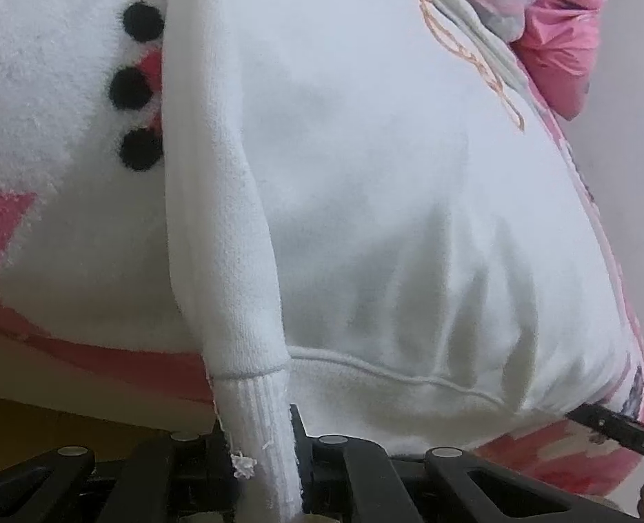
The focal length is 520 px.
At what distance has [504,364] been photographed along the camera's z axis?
24.3cm

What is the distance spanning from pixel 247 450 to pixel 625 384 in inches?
19.52

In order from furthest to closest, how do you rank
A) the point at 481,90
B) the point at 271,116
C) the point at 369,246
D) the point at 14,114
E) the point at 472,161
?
the point at 481,90, the point at 472,161, the point at 369,246, the point at 271,116, the point at 14,114

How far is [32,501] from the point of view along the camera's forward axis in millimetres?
66

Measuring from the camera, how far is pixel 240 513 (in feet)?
0.312

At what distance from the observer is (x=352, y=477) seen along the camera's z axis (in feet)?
0.278

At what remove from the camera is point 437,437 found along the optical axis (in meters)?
0.254

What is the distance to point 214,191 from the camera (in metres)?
0.101

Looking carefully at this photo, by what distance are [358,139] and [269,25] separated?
0.137 feet

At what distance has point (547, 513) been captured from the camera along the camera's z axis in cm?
7.4

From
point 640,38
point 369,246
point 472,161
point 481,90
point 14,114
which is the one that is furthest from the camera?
point 640,38

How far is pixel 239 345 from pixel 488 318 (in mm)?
146

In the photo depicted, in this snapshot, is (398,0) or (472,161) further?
(398,0)

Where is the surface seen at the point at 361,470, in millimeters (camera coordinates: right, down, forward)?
(8, 38, 88)

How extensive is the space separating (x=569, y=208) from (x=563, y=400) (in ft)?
0.535

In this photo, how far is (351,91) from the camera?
15.0cm

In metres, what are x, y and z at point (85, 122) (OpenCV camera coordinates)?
(-0.050, -0.031, 0.100)

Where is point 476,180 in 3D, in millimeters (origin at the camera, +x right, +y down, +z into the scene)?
(65, -34, 207)

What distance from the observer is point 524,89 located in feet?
1.560

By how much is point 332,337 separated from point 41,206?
0.327ft

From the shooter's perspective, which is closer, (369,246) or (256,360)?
(256,360)

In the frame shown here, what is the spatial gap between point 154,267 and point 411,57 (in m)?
0.145
